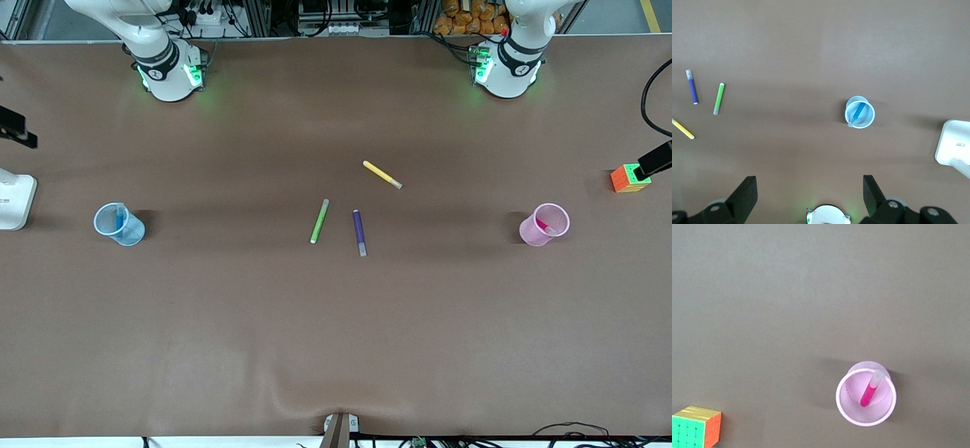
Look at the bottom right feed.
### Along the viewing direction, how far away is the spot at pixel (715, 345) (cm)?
63.0 centimetres

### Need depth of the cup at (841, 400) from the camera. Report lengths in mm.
518 millimetres

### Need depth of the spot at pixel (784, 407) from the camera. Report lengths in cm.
61.7 centimetres

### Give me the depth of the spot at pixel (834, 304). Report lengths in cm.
58.9 centimetres

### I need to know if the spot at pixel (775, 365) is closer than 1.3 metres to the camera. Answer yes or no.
Yes

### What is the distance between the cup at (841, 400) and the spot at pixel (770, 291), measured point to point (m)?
0.230 metres

